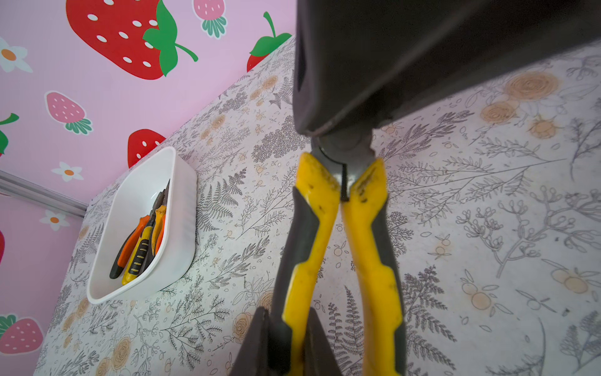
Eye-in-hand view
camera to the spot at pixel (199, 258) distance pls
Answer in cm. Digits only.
31.5

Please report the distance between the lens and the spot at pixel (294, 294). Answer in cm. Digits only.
6.7

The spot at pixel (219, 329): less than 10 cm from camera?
no

